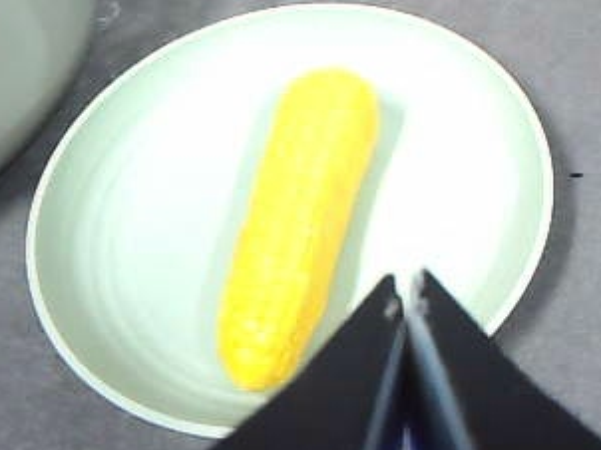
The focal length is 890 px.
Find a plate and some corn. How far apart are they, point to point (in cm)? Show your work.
Plate: at (138, 210), depth ≈ 36.6 cm
Corn: at (323, 134), depth ≈ 33.9 cm
Offset in the image plane ≈ 8.4 cm
Depth offset = 36.6 - 33.9 = 2.7 cm
Straight-line distance = √(offset in the image plane² + depth offset²) = √(8.4² + 2.7²) = 8.8 cm
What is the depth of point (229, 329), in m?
0.30
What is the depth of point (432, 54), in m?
0.39
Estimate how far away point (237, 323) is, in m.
0.30
